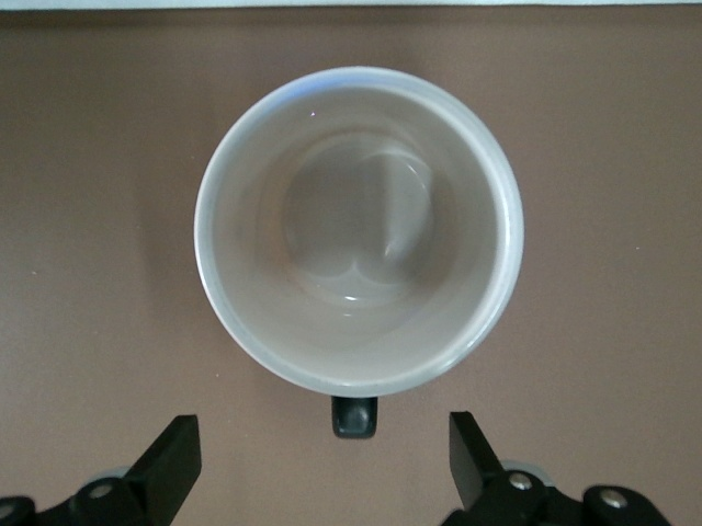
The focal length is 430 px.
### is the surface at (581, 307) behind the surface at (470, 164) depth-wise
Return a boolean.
True

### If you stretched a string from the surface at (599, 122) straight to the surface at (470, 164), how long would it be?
Around 0.108 metres.

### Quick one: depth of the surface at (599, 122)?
Around 0.198 metres.

